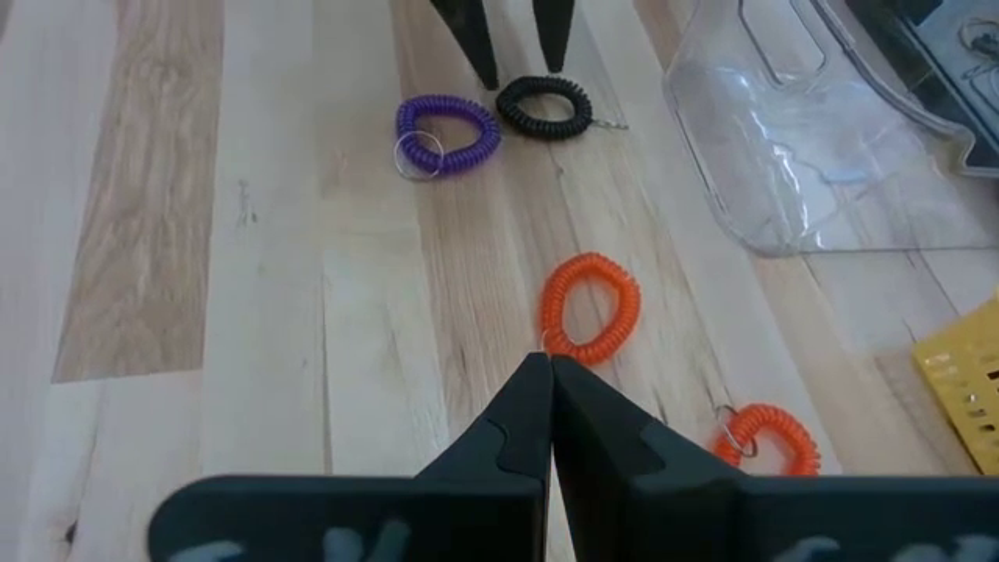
Find the distance between the black coil at x=528, y=86 and the camera.
[1] 11.3 in
[2] 16.3 in
1
I'm about to grab the purple keychain at x=442, y=164. How wide is it?
[1] 4.4 in
[2] 2.0 in
2
Estimate how far from the lens the small yellow basket at x=956, y=356 is.
[1] 9.6 in
[2] 13.6 in
[3] 6.8 in
[4] 19.2 in
1
how wide would u say the black coil at x=528, y=86 is
[1] 2.2 in
[2] 1.2 in
[3] 6.9 in
[4] 3.9 in
1
